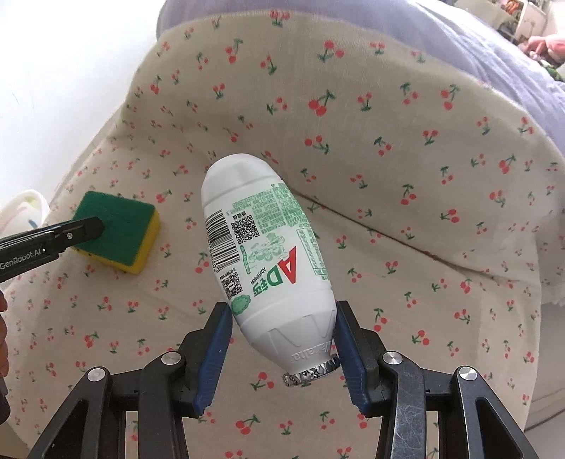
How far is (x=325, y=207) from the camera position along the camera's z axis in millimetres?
215

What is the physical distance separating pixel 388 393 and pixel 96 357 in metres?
0.225

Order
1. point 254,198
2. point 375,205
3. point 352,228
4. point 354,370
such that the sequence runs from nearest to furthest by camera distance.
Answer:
1. point 354,370
2. point 254,198
3. point 375,205
4. point 352,228

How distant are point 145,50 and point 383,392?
3.873 feet

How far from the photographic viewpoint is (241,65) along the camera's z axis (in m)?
0.149

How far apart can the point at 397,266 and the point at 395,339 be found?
0.063 m

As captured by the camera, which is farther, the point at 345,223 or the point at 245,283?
the point at 345,223

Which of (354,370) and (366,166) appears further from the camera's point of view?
(366,166)

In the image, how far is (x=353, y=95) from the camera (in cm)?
14.0

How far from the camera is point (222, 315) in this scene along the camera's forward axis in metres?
0.097

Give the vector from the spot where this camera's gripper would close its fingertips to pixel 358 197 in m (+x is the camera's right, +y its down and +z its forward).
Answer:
(0.057, -0.067, 0.060)

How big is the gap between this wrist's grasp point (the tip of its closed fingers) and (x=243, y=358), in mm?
73

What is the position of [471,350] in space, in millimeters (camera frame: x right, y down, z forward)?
(171, 103, 165)

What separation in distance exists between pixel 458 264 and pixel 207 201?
21.8cm

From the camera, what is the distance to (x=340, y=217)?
21.6cm

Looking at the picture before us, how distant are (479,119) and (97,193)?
321 millimetres

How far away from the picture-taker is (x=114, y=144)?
28.3 cm

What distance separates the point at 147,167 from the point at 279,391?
270 mm

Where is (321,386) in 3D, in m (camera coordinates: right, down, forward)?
(0.027, 0.109, 0.160)

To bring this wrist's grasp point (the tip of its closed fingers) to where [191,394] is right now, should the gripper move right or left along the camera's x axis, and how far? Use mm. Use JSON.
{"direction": "left", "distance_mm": 29}

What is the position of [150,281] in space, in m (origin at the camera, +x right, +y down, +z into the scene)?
(-0.116, 0.039, 0.195)

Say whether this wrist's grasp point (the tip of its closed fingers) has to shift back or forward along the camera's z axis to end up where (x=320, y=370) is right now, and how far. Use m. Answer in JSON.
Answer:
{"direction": "back", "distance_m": 0.040}

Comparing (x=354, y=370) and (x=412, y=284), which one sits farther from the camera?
(x=412, y=284)

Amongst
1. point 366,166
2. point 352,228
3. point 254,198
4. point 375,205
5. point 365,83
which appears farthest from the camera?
point 352,228

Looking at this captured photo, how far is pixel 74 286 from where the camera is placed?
185mm

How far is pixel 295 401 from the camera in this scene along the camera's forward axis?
15.4 cm

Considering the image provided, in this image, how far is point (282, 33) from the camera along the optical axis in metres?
0.128
